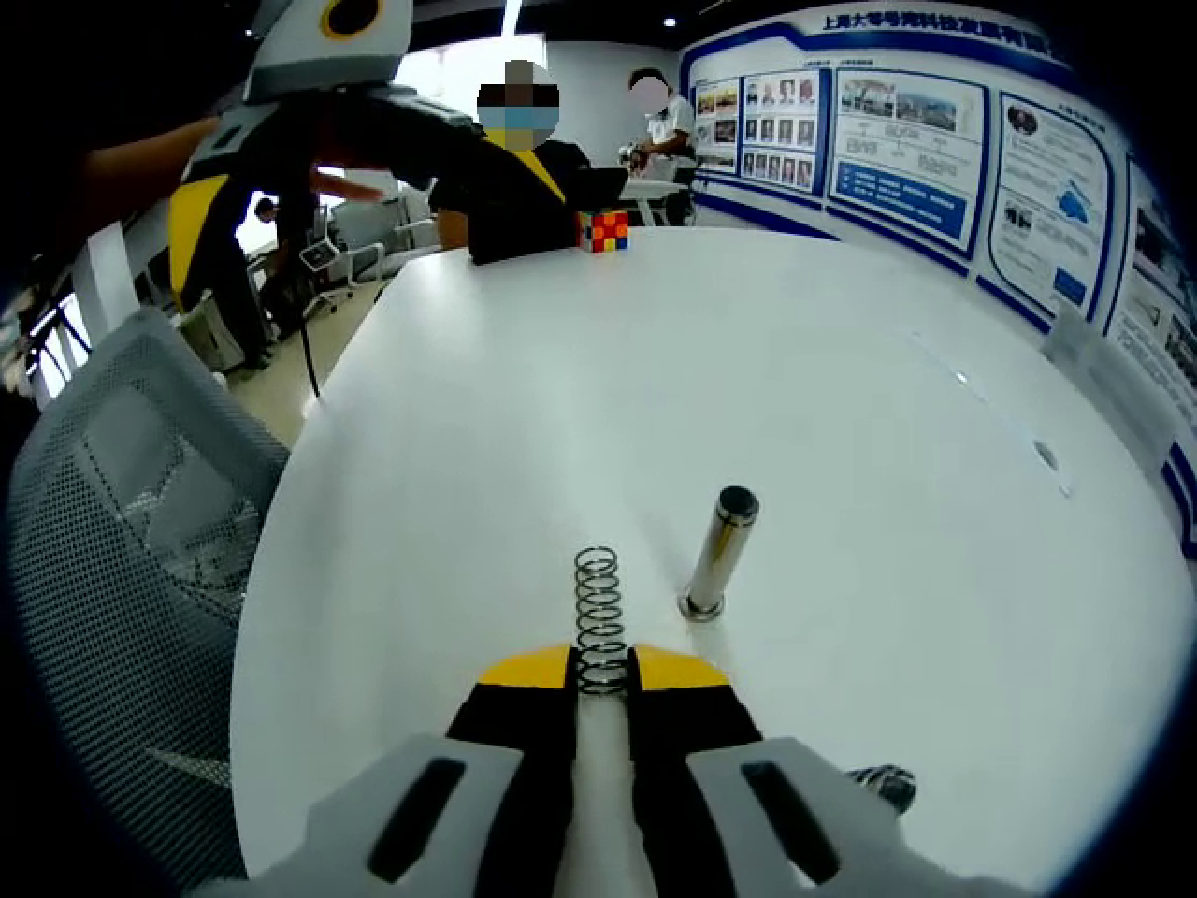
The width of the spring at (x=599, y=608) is 1.6cm.
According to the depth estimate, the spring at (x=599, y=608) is 13.6cm from the camera.
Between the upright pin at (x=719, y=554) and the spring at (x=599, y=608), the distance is 5.3cm.
